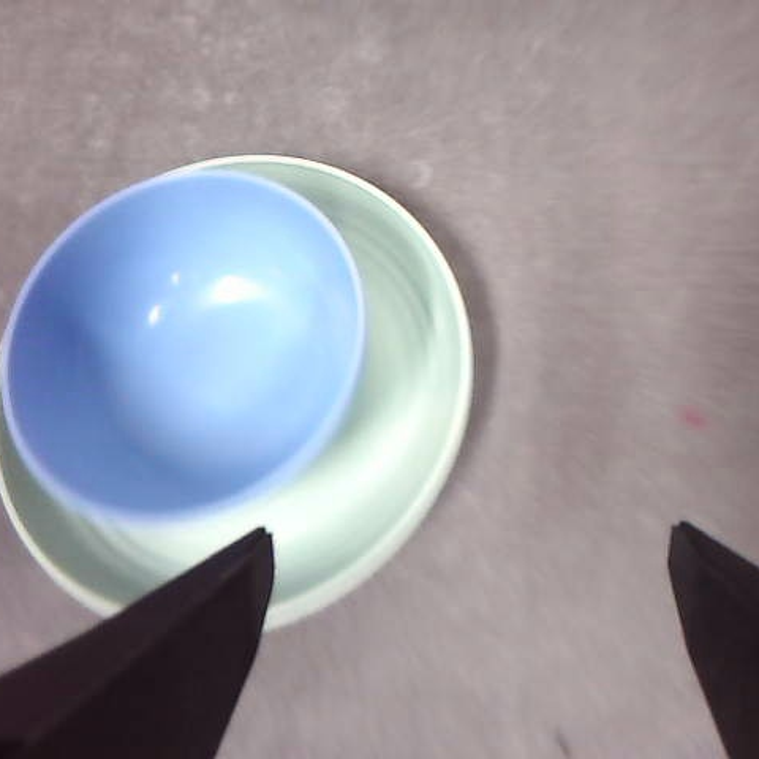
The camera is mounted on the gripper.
Query: How far away is the green plate at pixel (337,522) from the hand's fingertips in mm? Tell me briefly.
Result: From the fingertips, the distance to the green plate at pixel (337,522) comes to 180 mm.
Query: How far away is the blue bowl at pixel (185,328) from the hand's fingertips in mm? Tell me briefly.
Result: From the fingertips, the distance to the blue bowl at pixel (185,328) comes to 249 mm.
